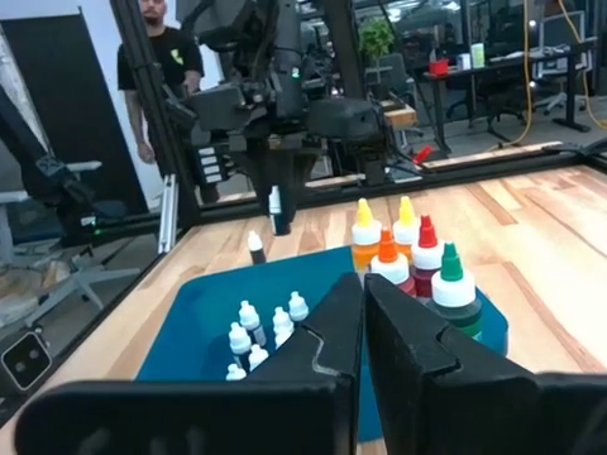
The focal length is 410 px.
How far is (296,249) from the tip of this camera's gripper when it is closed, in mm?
503

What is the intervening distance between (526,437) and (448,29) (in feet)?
14.271

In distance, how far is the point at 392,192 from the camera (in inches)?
29.60

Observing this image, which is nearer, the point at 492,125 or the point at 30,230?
the point at 30,230

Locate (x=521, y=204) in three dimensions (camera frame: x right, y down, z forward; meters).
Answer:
(0.326, -0.035, 0.591)

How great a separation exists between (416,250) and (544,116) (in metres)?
4.956

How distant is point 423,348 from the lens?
6.6 centimetres

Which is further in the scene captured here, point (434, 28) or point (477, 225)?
point (434, 28)

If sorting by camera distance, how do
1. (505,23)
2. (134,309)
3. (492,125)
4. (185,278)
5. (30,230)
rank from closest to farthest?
(134,309)
(185,278)
(30,230)
(505,23)
(492,125)

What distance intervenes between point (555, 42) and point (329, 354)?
4.766 metres

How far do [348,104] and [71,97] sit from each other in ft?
8.760

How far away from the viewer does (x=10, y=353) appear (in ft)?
1.290

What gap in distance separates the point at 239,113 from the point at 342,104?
3.26 inches

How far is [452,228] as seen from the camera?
565 mm

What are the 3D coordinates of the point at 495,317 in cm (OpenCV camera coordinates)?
(13.5, 6.4, 28.0)

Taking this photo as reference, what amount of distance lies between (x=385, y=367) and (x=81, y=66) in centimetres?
292.5

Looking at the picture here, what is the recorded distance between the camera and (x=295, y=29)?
0.368 meters

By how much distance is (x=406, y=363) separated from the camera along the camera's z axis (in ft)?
0.229

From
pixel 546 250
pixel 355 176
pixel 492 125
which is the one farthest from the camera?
pixel 492 125

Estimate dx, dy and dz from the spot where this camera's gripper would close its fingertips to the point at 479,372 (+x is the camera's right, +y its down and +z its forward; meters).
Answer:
(0.008, 0.002, -0.050)

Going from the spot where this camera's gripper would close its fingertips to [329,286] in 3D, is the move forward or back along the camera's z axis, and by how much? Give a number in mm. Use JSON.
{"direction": "forward", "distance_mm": 304}

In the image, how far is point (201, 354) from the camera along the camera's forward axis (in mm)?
407

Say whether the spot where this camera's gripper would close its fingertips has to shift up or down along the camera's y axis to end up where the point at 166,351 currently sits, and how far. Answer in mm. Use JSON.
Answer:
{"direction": "down", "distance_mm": 82}

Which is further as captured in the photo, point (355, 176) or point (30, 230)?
point (30, 230)

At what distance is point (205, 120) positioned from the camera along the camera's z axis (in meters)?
0.350

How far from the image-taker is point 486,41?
3.728 meters

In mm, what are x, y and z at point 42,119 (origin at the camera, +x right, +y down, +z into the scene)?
(-1504, -625, 2457)
